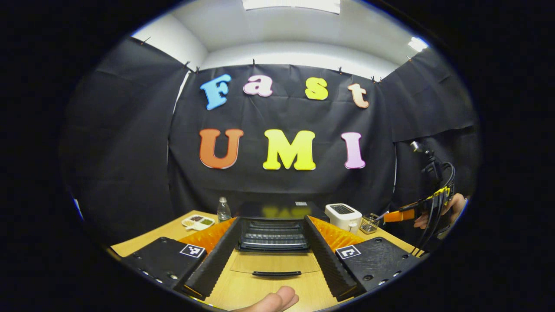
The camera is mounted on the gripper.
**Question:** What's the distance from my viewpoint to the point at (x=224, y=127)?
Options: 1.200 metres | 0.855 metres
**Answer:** 0.855 metres

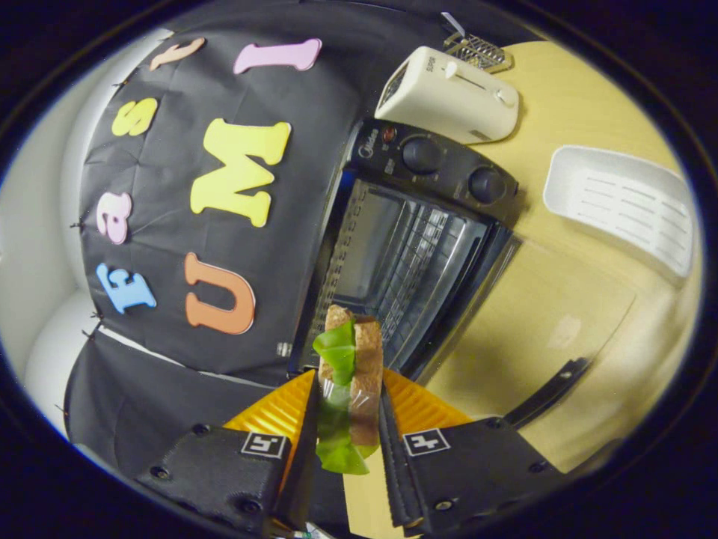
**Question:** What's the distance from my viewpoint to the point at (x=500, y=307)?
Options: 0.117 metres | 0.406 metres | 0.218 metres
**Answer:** 0.218 metres

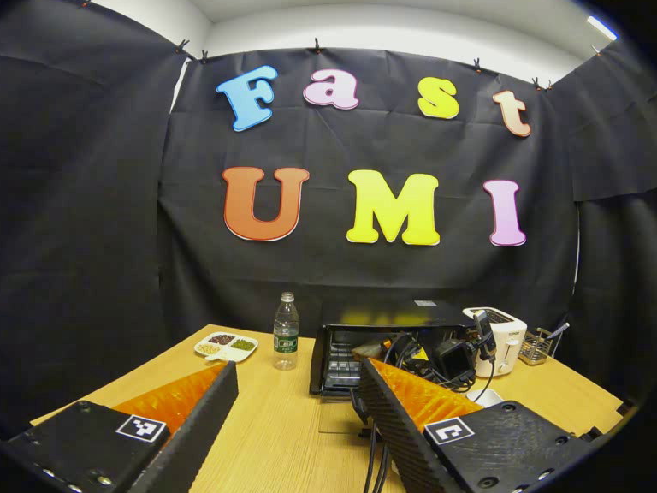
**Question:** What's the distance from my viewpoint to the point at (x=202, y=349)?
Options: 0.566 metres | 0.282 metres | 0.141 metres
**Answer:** 0.566 metres

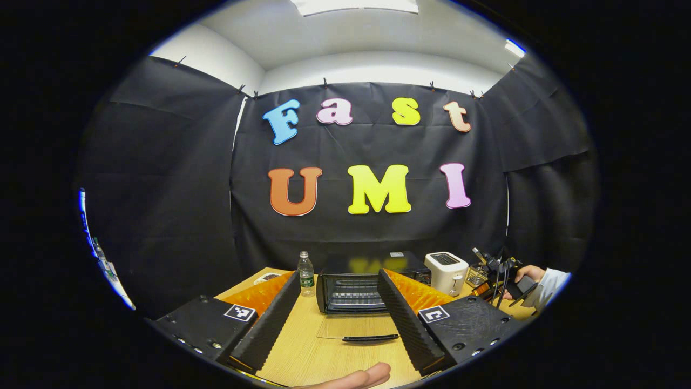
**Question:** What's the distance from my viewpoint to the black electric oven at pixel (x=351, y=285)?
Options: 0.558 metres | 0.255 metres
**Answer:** 0.558 metres

